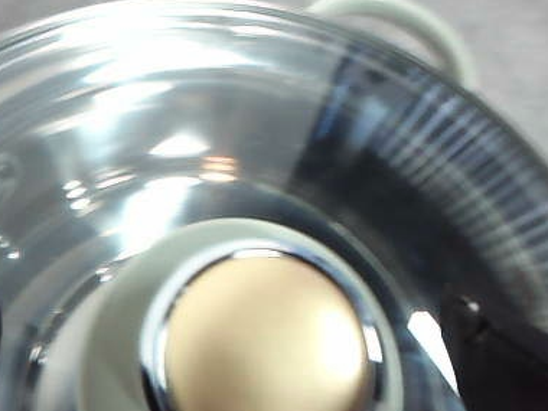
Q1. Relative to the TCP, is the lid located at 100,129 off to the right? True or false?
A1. false

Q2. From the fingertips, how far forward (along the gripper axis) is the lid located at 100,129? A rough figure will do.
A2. About 4 in.

